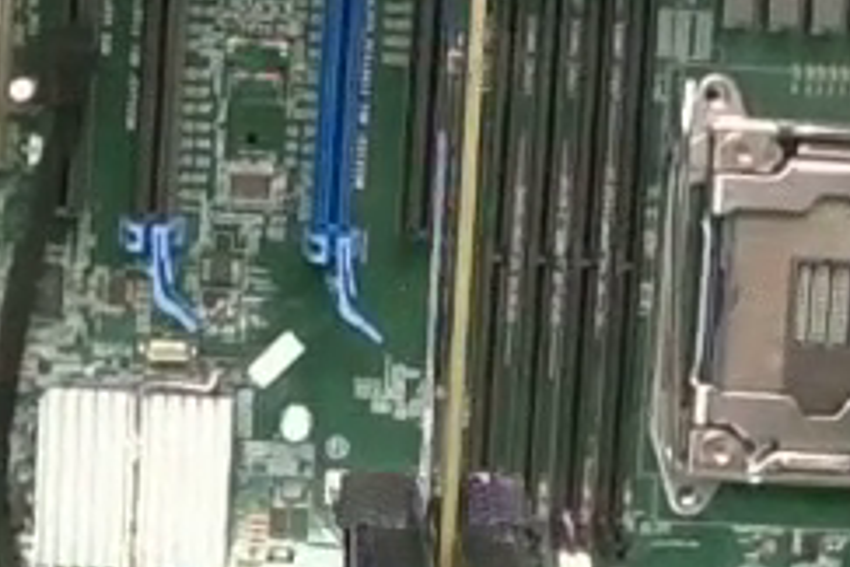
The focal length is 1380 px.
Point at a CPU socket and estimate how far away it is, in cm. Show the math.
Location: (820, 246)
Edge pixels: (810, 485), (831, 128)
Size in the image = sqrt((831 - 810)**2 + (485 - 128)**2) = 358 px
True size ~ 8.3 cm
Distance from the camera = focal length * true size / size in the image = 1380 * 8.3 / 358 = 32.0 cm
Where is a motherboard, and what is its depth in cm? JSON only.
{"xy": [571, 19], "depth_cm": 31.9}
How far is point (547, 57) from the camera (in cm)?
31.8
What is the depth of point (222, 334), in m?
0.322
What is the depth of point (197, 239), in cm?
32.2
